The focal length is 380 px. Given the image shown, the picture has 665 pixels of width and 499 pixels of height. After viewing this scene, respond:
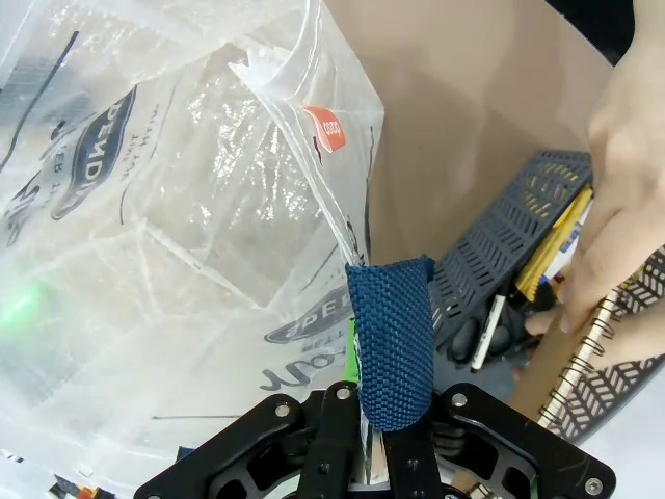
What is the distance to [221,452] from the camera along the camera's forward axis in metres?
0.08

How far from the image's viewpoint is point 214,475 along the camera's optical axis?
0.07 meters

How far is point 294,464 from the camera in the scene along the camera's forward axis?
0.317 feet

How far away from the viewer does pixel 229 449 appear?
3.25 inches

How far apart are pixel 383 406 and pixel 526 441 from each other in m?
0.04

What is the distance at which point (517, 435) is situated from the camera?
0.08 meters

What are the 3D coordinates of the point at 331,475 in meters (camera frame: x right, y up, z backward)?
(0.000, -0.048, -0.073)

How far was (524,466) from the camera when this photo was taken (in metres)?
0.07

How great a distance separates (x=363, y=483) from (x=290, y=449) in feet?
0.09

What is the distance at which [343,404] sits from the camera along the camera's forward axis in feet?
0.32

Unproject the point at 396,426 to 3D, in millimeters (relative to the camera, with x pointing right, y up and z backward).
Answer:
(16, -42, -85)

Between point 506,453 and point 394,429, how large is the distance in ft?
0.10

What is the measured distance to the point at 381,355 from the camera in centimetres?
8.5

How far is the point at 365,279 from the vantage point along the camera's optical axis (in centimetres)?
8.7

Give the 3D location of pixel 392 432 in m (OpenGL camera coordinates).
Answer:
(0.014, -0.043, -0.084)
